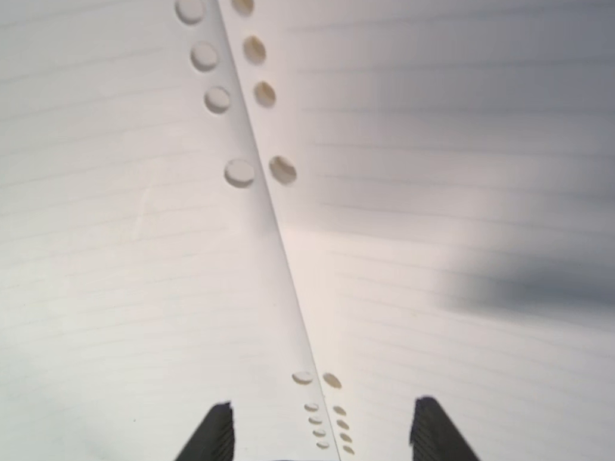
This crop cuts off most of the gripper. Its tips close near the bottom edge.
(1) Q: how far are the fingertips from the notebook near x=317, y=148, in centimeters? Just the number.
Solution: 6.6
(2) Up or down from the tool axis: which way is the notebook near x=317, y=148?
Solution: up
